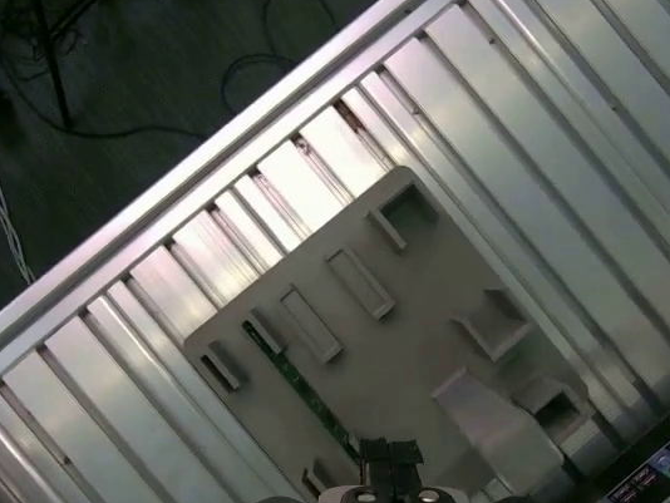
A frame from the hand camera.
How far back from the lens is the surface at column 287, row 15?
1: 101.5 inches
2: 22.8 inches
3: 48.1 inches
4: 10.8 inches
3
When you look at this picture and think about how far things are from the camera, which would you say is nearer, the surface at column 186, row 104 or the surface at column 223, row 181?
1: the surface at column 223, row 181
2: the surface at column 186, row 104
1
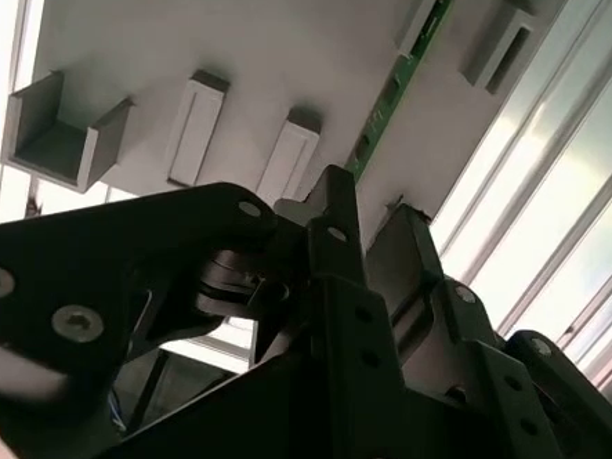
How far back from the lens is the surface at column 239, row 385?
1: 4.7 inches
2: 3.1 inches
2
When you look at this picture and think about how far things are from the camera, which would you say is nearer, the surface at column 40, row 3 or the surface at column 446, row 414?
1: the surface at column 446, row 414
2: the surface at column 40, row 3
1
